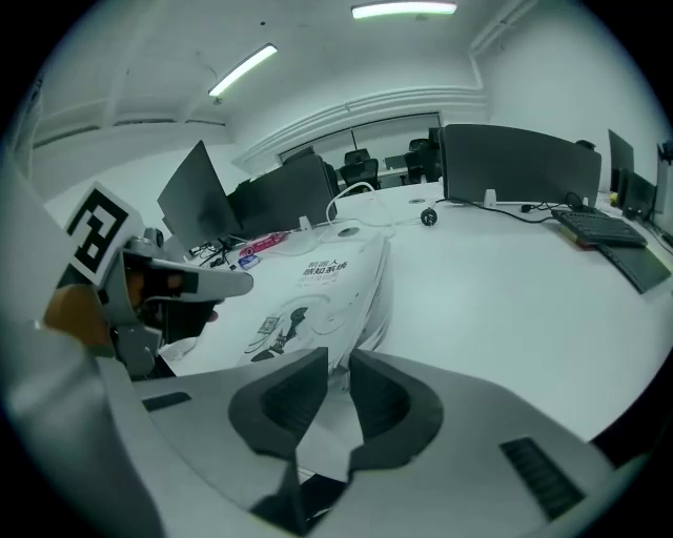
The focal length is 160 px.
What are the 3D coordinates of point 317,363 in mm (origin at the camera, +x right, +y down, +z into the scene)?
(-14, 58, 90)

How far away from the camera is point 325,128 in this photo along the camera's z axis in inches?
96.86

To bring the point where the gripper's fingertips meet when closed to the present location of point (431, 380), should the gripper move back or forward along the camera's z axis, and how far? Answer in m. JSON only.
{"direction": "back", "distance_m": 0.051}

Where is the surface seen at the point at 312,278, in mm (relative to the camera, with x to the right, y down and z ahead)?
(-49, 15, 284)

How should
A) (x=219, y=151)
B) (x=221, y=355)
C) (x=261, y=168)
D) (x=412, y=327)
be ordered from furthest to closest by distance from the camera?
(x=261, y=168)
(x=219, y=151)
(x=221, y=355)
(x=412, y=327)

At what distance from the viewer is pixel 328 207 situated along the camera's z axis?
0.52 m

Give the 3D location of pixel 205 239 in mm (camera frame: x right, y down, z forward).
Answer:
(-652, -154, 626)

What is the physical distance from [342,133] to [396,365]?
12.837ft

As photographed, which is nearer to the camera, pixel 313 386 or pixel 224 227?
pixel 313 386

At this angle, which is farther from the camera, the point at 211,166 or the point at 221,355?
the point at 211,166

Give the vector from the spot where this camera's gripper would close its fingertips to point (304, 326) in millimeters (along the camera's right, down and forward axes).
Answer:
(-39, 19, 90)

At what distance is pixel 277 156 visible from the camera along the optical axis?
3022mm

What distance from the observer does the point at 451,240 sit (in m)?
0.29

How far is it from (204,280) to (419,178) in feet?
9.32

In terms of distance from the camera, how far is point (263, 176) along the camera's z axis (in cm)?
50.1

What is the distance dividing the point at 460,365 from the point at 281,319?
22.2 centimetres

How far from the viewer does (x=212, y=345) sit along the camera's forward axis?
0.21 meters

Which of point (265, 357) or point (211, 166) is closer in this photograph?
point (265, 357)

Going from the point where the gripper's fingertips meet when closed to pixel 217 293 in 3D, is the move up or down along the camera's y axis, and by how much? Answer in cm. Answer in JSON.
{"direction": "up", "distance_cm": 3.1}

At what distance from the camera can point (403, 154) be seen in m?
2.56

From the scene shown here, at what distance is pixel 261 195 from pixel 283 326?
559 millimetres

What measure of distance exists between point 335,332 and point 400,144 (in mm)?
3756

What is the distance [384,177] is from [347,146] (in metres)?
1.15

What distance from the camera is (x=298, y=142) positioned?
277.4cm

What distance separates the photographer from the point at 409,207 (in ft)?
1.72

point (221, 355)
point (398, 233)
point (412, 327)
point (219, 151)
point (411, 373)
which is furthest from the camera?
point (219, 151)

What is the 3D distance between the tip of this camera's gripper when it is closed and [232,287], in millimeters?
114
